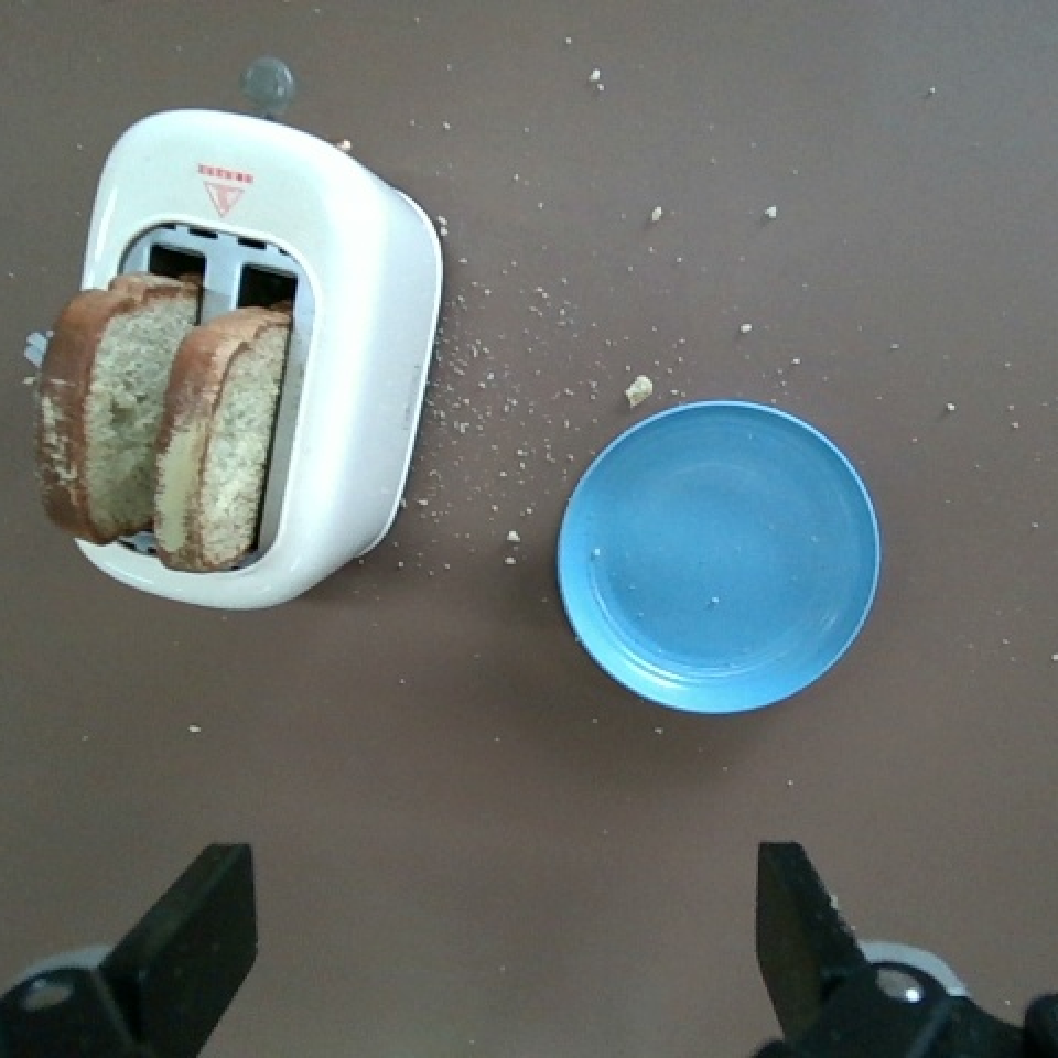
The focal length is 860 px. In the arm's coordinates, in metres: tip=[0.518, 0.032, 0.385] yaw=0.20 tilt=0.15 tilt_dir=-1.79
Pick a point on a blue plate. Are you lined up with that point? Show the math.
Blue plate: pixel (719, 534)
Where the gripper would land: (580, 508)
Gap right in the image ≈ 0.087 m
Gap up in the image ≈ -0.021 m
Image right, in the arm's axes = (cos(yaw), sin(yaw)) = (cos(0.20), sin(0.20)) = (0.980, 0.199)
Image up, in the arm's axes = (-sin(yaw), cos(yaw)) = (-0.199, 0.980)
Move = gap right × image right + gap up × image up = 0.087 × (0.980, 0.199) + (-0.021) × (-0.199, 0.980) = (0.089, -0.003) m
New position = tip + move = (0.518, 0.032) + (0.089, -0.003) = (0.607, 0.029) m
Length of the move = √(0.089² + (-0.003)²) = 0.089 m
Lined up (within 0.02 m)? 0.089 ≥ 0.02, so no
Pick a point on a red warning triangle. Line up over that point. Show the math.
Red warning triangle: pixel (225, 197)
Where the gripper would land: (580, 508)
Gap right in the image ≈ -0.144 m
Gap up in the image ≈ 0.163 m
Image right, in the arm's axes = (cos(yaw), sin(yaw)) = (cos(0.20), sin(0.20)) = (0.980, 0.199)
Image up, in the arm's axes = (-sin(yaw), cos(yaw)) = (-0.199, 0.980)
Move = gap right × image right + gap up × image up = -0.144 × (0.980, 0.199) + 0.163 × (-0.199, 0.980) = (-0.174, 0.131) m
New position = tip + move = (0.518, 0.032) + (-0.174, 0.131) = (0.344, 0.163) m
Length of the move = √((-0.174)² + 0.131²) = 0.218 m
Lined up to begin with (within 0.02 m)? 0.218 ≥ 0.02, so no
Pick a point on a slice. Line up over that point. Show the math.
Slice: pixel (117, 336)
Where the gripper would land: (580, 508)
Gap right in the image ≈ -0.168 m
Gap up in the image ≈ 0.104 m
Image right, in the arm's axes = (cos(yaw), sin(yaw)) = (cos(0.20), sin(0.20)) = (0.980, 0.199)
Image up, in the arm's axes = (-sin(yaw), cos(yaw)) = (-0.199, 0.980)
Move = gap right × image right + gap up × image up = -0.168 × (0.980, 0.199) + 0.104 × (-0.199, 0.980) = (-0.185, 0.068) m
New position = tip + move = (0.518, 0.032) + (-0.185, 0.068) = (0.333, 0.100) m
Length of the move = √((-0.185)² + 0.068²) = 0.197 m
Lined up to begin with (within 0.02 m)? 0.197 ≥ 0.02, so no
